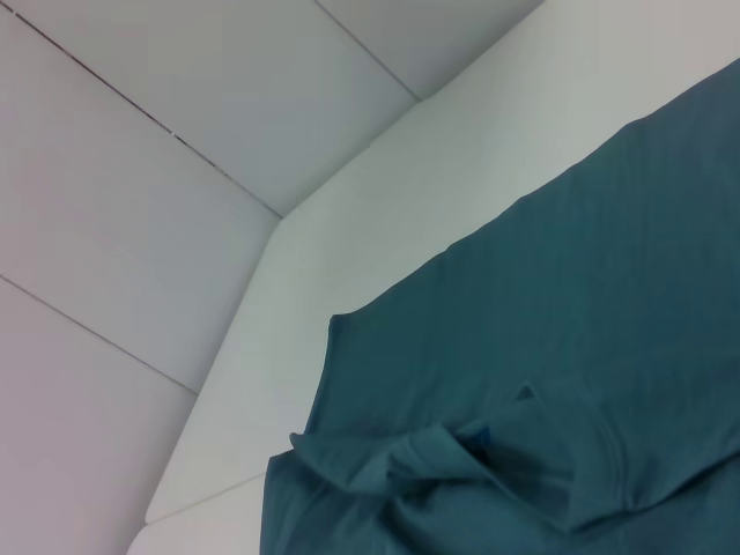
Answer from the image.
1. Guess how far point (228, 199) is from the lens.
The range from the camera to point (228, 199) is 47.3 inches.
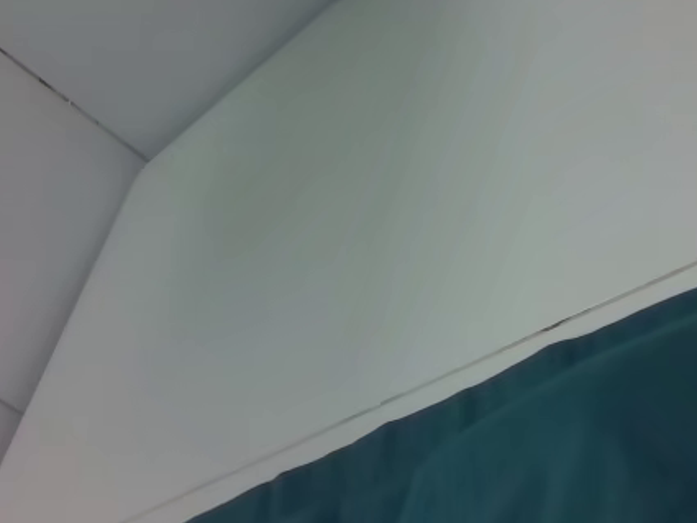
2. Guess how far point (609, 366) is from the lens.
The range from the camera to point (609, 366) is 16.4 inches.
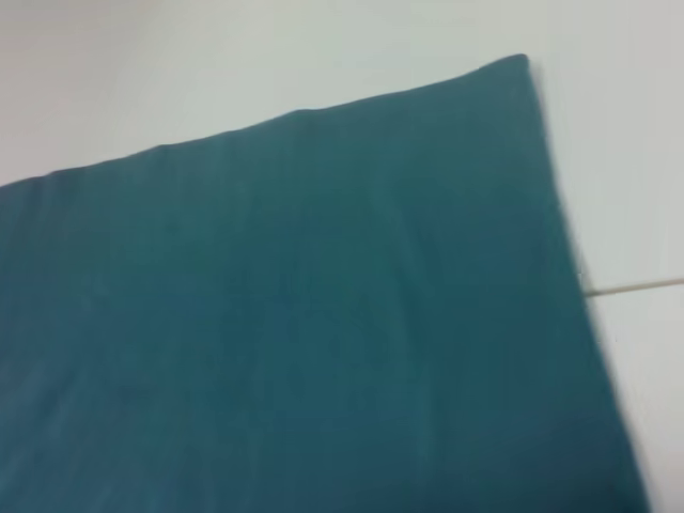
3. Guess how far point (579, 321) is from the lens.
The range from the camera to point (579, 321) is 12.0 inches.
